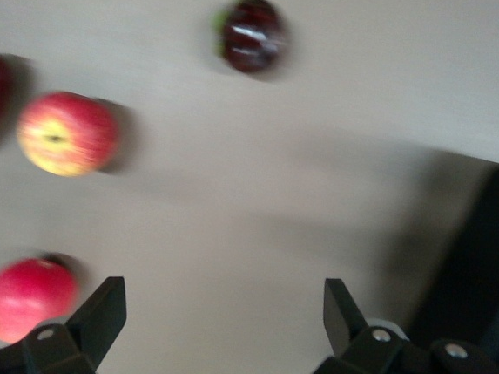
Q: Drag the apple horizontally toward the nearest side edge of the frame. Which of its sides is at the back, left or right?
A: right
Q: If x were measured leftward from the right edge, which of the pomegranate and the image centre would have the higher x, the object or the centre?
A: the object
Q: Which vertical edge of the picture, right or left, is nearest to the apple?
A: left
